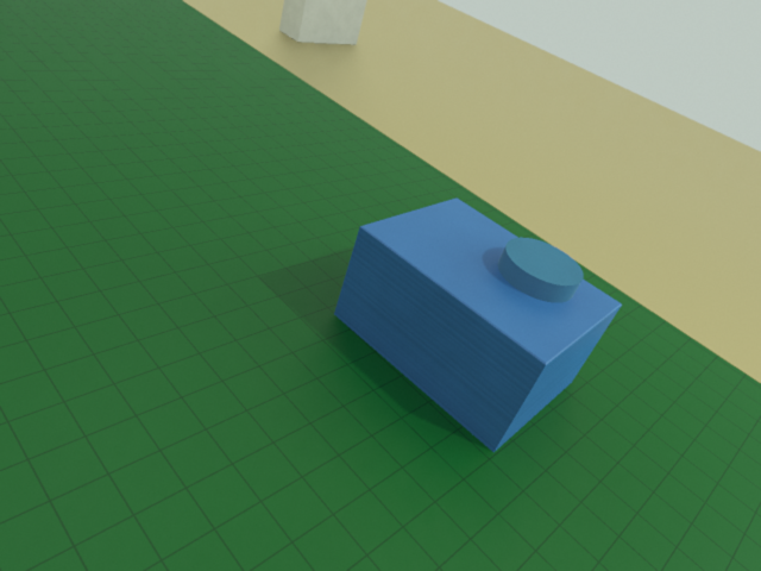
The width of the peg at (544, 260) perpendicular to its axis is 0.034 m.
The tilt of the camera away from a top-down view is 56°.
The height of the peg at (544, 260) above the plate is 0.009 m.
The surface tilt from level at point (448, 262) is 0°.
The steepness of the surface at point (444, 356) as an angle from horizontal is 90°.
